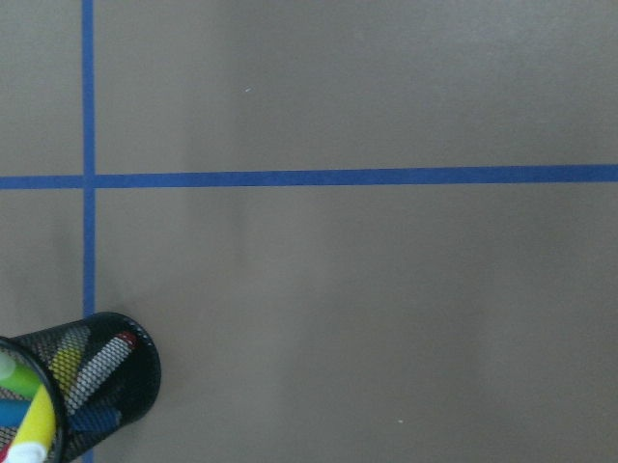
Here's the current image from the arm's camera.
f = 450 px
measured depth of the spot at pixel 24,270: 34.5 cm.
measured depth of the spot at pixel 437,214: 27.4 cm.
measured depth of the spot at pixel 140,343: 30.8 cm.
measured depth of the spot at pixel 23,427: 21.4 cm.
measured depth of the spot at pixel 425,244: 27.6 cm.
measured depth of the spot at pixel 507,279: 26.5 cm.
